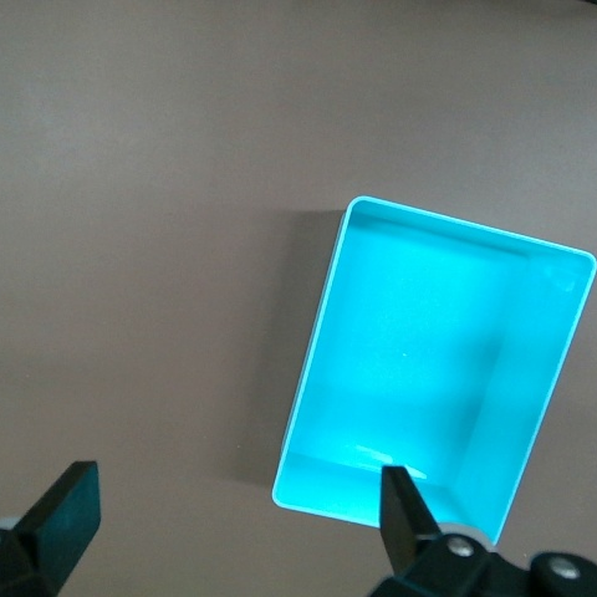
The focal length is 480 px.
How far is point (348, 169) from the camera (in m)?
0.531
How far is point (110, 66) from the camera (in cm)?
51.4
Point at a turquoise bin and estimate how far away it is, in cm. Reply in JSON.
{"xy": [448, 316], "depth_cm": 55.8}
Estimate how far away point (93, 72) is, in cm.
51.5
